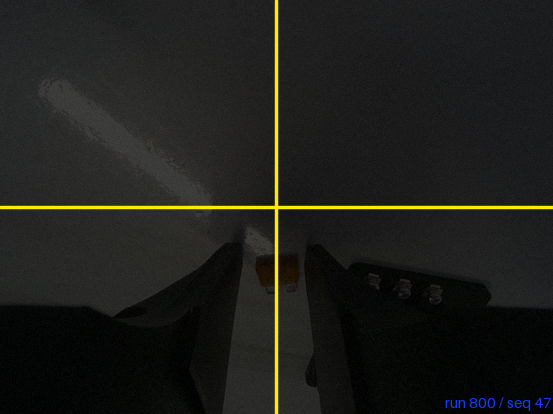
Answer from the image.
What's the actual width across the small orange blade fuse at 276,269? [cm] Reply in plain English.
roughly 1.9 cm

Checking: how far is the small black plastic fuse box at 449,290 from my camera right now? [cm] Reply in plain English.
Estimated at 15.4 cm.

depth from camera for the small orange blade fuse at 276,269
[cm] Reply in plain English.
That's 14.8 cm.

